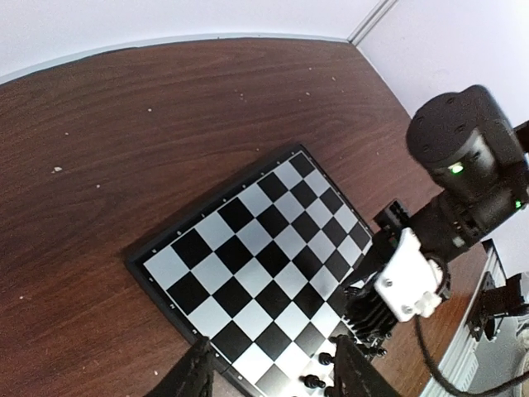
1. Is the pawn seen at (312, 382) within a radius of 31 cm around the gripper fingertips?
Yes
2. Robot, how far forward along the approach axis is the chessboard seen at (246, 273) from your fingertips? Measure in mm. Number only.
166
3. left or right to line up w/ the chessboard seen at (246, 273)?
left
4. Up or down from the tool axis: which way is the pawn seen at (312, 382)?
down
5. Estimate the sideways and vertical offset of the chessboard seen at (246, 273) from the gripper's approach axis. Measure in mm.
29 to the left, 93 down
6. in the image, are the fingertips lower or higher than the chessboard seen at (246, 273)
Lower
